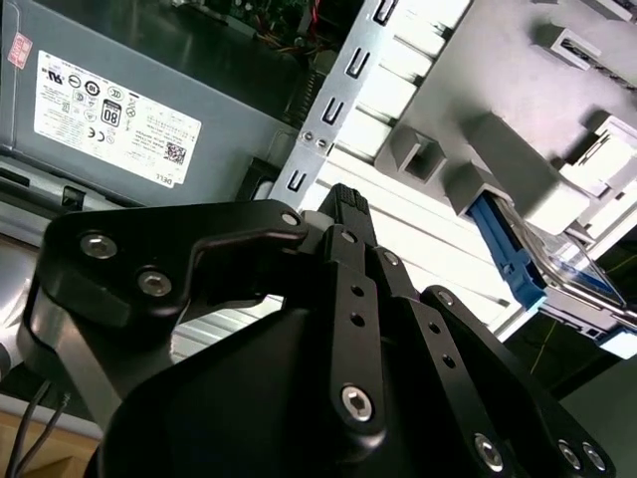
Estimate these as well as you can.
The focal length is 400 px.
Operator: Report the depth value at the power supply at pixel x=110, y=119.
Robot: 19.3 cm
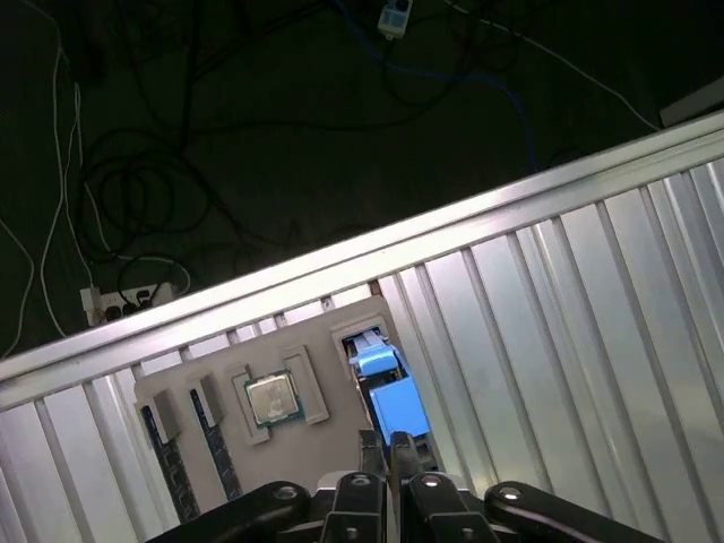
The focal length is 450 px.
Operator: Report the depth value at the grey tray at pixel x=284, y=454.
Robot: 34.8 cm
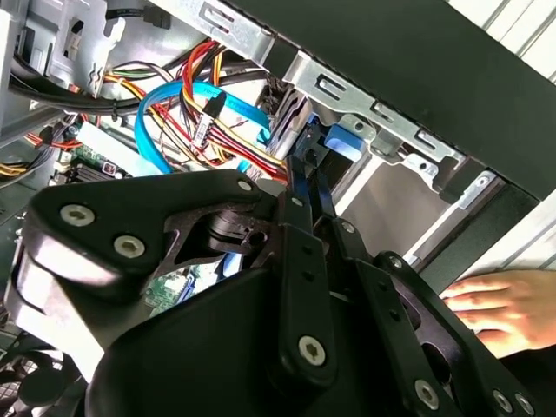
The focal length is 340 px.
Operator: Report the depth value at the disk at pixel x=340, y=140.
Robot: 14.5 cm
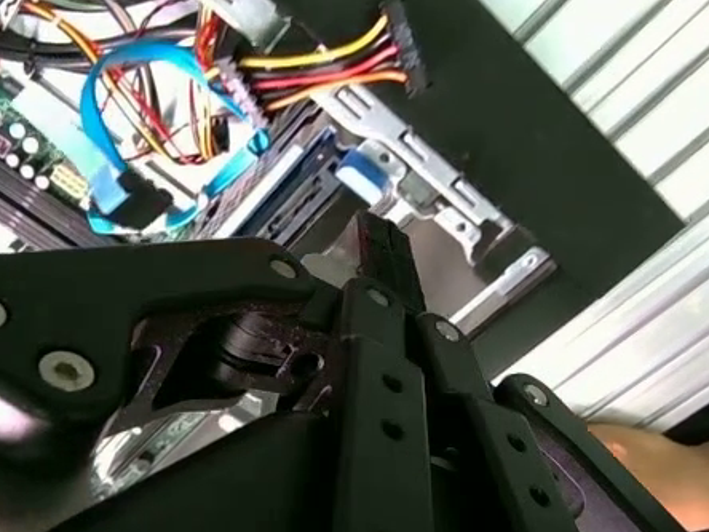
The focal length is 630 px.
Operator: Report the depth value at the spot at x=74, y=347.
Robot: 7.3 cm
